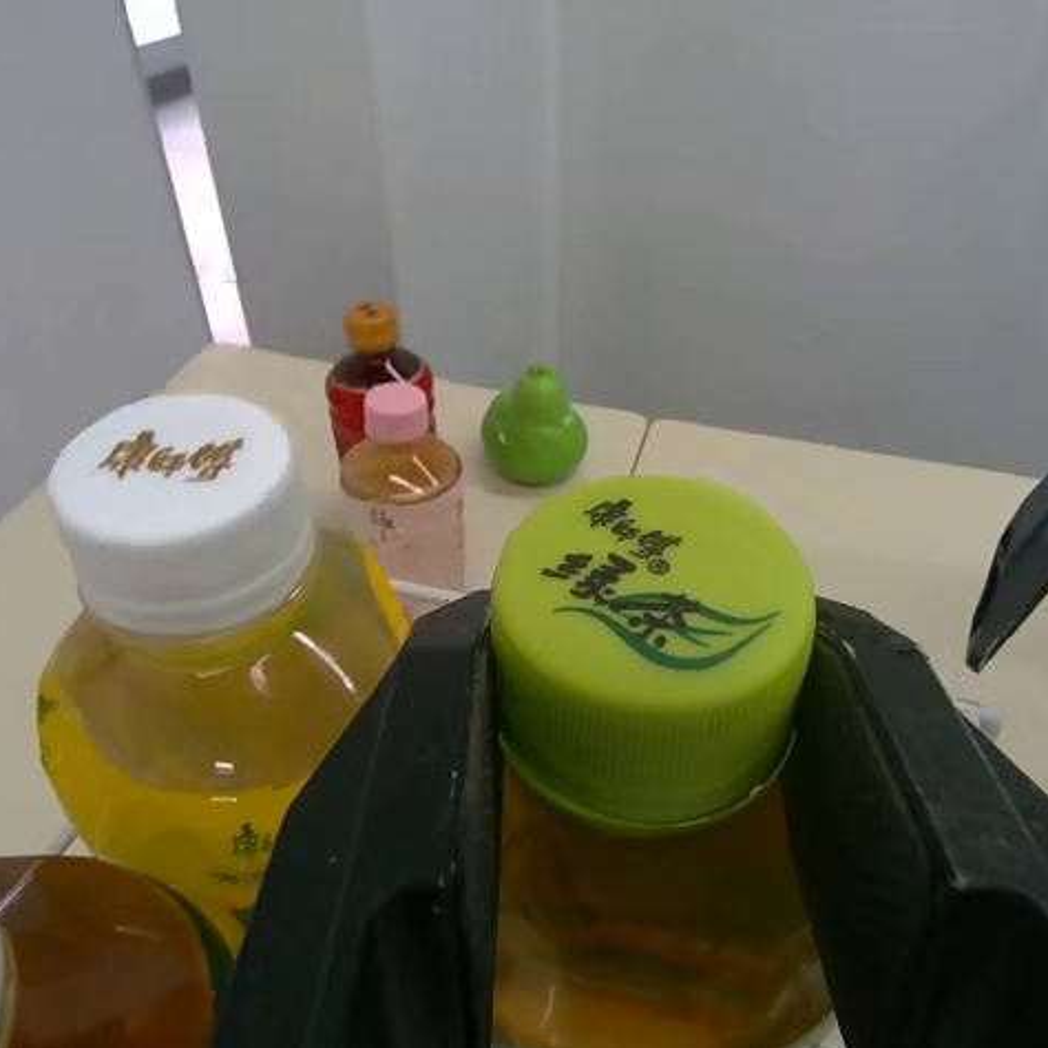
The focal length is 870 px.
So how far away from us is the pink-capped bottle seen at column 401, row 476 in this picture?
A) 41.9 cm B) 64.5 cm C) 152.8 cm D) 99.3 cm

A) 41.9 cm

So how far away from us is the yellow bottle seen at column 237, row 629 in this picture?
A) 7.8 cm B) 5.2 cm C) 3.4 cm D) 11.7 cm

D) 11.7 cm

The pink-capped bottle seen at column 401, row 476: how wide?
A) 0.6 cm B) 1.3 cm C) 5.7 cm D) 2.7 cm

C) 5.7 cm

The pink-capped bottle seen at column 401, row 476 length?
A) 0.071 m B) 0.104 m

B) 0.104 m

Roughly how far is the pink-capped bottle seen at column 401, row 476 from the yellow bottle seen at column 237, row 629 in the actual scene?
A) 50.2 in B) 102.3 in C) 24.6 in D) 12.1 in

D) 12.1 in

